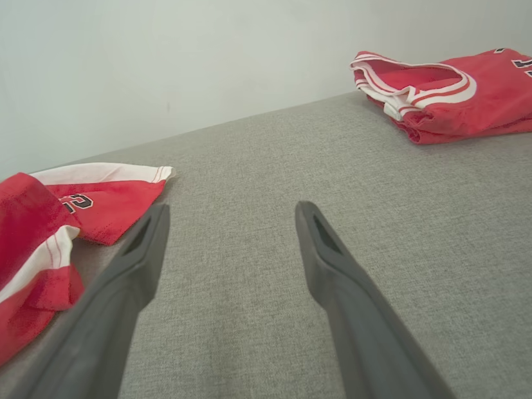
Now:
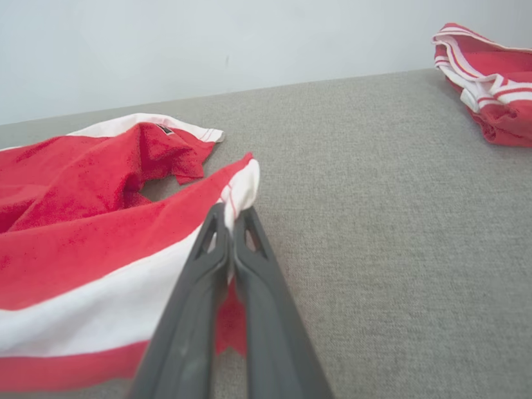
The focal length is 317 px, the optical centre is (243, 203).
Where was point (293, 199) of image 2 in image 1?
[259, 219]
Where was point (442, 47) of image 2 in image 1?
[360, 71]
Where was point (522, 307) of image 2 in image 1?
[478, 274]
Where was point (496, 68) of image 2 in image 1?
[407, 82]
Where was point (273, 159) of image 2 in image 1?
[233, 187]
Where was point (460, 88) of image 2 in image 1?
[382, 103]
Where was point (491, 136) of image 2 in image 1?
[416, 138]
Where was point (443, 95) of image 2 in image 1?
[369, 112]
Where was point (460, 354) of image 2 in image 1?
[439, 326]
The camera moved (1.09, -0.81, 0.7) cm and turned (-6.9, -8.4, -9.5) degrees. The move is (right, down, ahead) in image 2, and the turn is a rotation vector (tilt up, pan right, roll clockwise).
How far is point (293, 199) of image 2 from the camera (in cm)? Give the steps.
Same point in image 1: (259, 219)
Lens distortion: small
Corrected for the turn = (259, 219) rotated by (6.9, 8.4, 9.5) degrees = (306, 187)
Disparity in x = 306 - 293 = 13 px
Pixels from centre = 306 - 243 = 63 px
Depth = (focal length * move right - pixels from centre * move ahead) / disparity = (317 * 1.09 - 63 * 0.7) / 13 = (345.53 - 44.1) / 13 = 301.43 / 13 = 23.2 cm
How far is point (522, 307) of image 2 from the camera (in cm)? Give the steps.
Same point in image 1: (478, 274)
Lens distortion: too large to triangulate
Depth by eye ≈ 14.4 cm
